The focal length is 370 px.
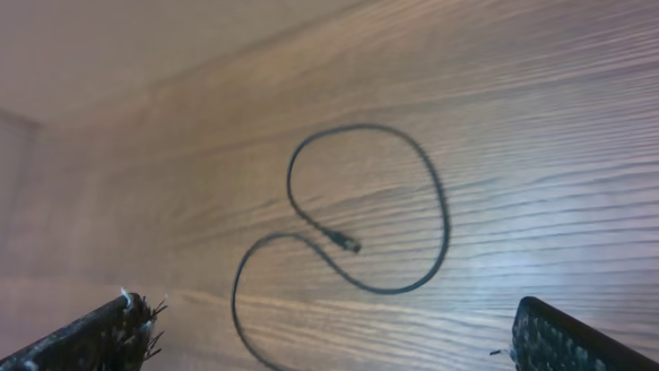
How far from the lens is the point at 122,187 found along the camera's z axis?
2.221ft

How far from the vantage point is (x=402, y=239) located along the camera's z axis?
1.225 feet

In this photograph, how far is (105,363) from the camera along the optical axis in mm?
76

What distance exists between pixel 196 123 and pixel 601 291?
571mm

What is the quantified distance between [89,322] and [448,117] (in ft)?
1.191

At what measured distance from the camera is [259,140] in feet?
1.698

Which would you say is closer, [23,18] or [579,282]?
[579,282]

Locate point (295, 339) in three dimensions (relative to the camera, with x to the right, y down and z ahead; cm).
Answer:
(-3.7, 17.2, 41.2)

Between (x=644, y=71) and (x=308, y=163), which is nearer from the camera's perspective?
(x=644, y=71)

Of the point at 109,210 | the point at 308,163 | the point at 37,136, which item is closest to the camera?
the point at 308,163

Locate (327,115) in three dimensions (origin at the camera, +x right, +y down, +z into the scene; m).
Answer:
(-0.002, -0.088, 0.464)

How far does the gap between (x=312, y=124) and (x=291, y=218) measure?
0.403ft

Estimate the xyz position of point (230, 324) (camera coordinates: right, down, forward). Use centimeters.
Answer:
(-12.5, 17.4, 46.7)

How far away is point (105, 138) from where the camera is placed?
2.479 feet

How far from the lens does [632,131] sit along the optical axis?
0.291 meters

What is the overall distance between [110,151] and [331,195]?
0.541 meters

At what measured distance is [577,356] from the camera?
0.231ft

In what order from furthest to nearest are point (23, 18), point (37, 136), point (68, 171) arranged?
point (37, 136) → point (68, 171) → point (23, 18)

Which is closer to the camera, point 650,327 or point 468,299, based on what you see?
point 650,327

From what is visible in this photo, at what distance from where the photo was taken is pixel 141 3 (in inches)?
19.97

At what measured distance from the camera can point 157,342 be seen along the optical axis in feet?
1.733

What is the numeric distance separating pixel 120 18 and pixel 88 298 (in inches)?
18.51

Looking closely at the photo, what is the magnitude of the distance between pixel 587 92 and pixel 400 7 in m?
0.234
